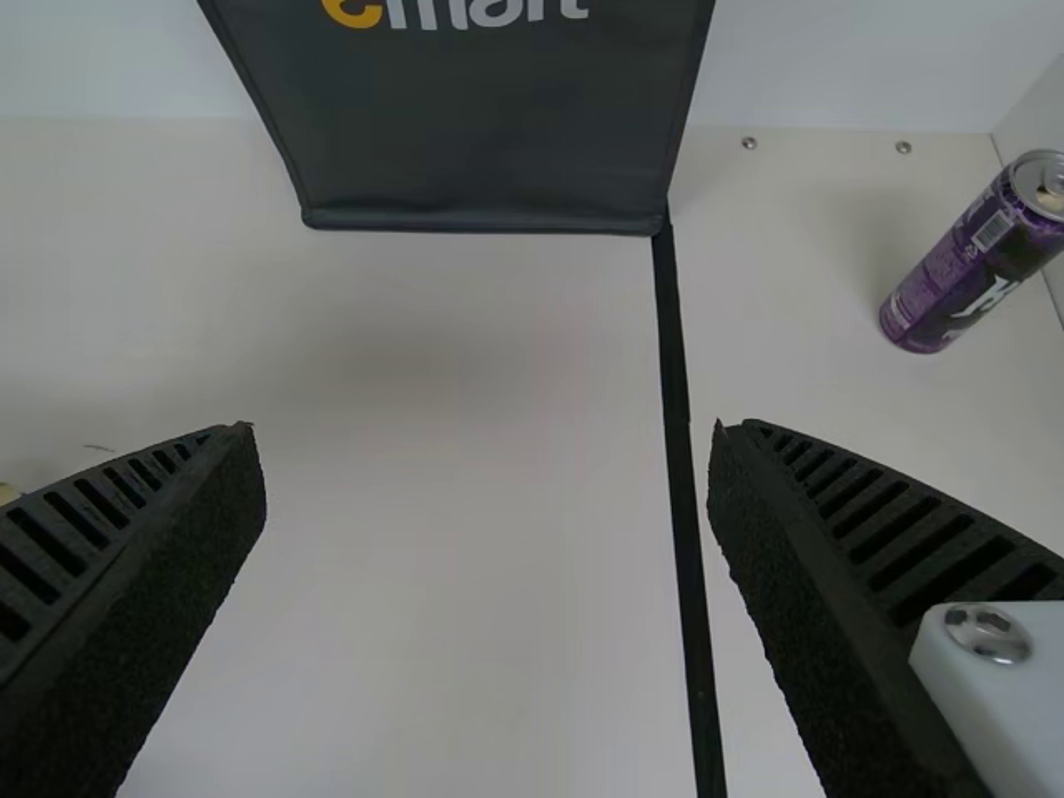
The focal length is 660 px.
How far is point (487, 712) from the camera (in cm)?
38.8
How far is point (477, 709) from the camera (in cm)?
38.9
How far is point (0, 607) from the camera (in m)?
0.069
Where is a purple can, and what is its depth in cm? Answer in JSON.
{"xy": [1006, 236], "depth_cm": 38.2}
